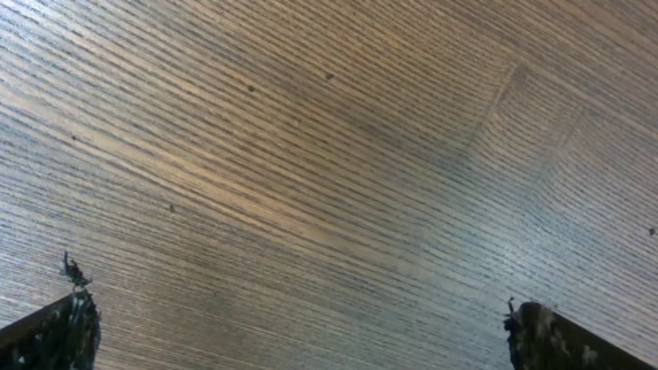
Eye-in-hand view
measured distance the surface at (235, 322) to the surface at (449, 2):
14.2 centimeters.
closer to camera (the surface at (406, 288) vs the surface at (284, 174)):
The surface at (284, 174).
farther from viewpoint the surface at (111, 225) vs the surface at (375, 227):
The surface at (375, 227).
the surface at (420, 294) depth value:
18.2 centimeters.
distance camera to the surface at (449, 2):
15.4 centimeters.
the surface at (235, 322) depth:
16.5 centimeters.
